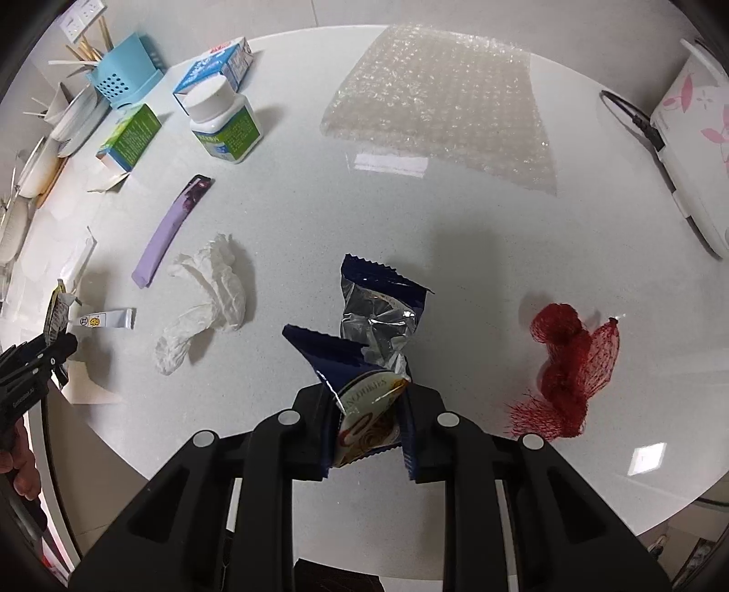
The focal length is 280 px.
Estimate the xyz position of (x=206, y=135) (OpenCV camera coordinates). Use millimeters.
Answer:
(-121, -119, 156)

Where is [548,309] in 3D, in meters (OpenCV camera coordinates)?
(0.088, 0.007, 0.120)

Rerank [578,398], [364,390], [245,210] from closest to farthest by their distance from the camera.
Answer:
[364,390], [578,398], [245,210]

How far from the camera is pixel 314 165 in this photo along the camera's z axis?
0.184 meters

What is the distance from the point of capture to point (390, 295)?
117 mm

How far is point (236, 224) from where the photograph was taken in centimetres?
17.7

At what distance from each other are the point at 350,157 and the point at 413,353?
0.457ft

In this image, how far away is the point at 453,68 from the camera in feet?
0.675

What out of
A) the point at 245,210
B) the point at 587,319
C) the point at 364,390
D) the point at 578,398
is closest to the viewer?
the point at 364,390

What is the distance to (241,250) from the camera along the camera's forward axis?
0.561 ft

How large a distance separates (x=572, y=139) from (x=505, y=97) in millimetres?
74

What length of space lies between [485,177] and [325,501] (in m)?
0.231

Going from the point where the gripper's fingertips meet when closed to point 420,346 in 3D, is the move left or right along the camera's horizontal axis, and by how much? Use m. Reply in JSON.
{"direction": "right", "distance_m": 0.025}

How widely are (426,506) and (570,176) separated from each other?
0.844 ft

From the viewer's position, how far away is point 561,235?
0.521ft

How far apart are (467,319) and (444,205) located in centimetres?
7.4

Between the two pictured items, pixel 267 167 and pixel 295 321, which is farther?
pixel 267 167

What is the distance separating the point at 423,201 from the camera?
0.560ft

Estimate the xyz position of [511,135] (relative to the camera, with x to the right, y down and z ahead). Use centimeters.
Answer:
(11.4, -13.0, 17.9)

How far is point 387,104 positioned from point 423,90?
0.134ft

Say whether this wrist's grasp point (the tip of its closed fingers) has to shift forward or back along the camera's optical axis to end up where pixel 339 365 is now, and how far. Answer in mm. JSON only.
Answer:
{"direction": "back", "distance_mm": 43}

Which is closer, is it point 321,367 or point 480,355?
point 321,367

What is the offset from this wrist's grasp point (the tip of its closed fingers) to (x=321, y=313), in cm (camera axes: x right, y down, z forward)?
(-2.9, -2.7, 2.8)

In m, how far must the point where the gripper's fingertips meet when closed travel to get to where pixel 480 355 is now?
0.061

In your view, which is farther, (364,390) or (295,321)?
(295,321)

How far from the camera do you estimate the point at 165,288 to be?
17.0 centimetres

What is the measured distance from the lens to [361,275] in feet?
0.394
